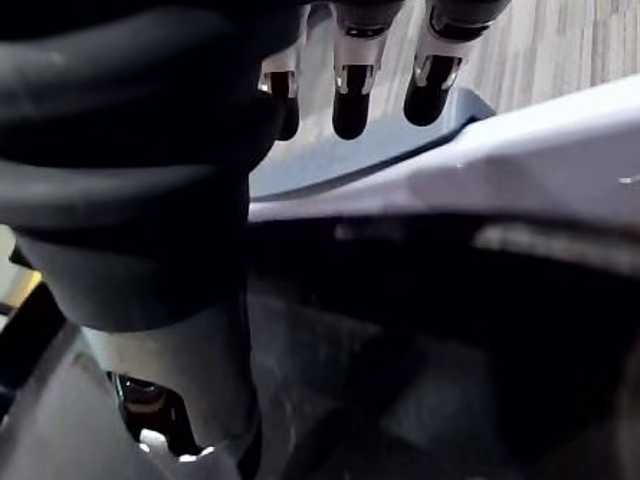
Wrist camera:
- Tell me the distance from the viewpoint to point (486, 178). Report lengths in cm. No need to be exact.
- 13 cm.
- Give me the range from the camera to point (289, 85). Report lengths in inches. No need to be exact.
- 5 in.
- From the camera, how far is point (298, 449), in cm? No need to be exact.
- 13 cm.
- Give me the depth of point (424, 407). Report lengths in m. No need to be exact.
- 0.11 m.
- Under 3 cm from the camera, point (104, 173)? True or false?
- False.
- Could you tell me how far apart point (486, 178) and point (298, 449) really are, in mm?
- 96 mm.
